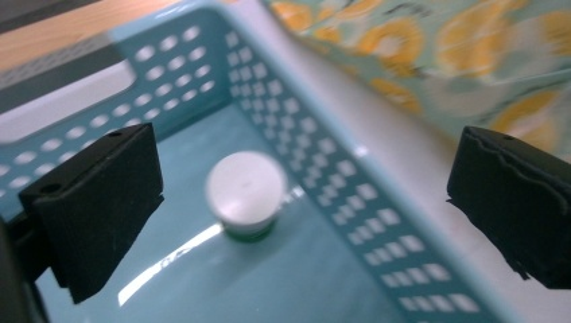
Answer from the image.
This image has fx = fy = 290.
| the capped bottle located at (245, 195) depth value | 5.9 in |
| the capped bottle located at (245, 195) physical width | 1.6 in |
